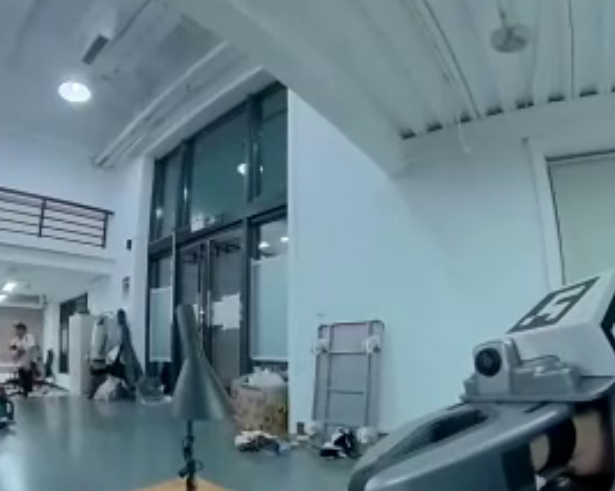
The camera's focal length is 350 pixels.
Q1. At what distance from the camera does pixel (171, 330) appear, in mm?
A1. About 5038 mm.

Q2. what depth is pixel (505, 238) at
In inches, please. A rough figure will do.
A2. The camera is 98 in from pixel (505, 238).

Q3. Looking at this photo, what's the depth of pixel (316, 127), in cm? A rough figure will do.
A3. Its depth is about 380 cm.

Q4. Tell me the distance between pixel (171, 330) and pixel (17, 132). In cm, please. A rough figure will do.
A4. Looks like 422 cm.

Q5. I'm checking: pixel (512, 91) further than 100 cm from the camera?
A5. yes

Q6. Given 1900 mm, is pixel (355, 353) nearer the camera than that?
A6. no

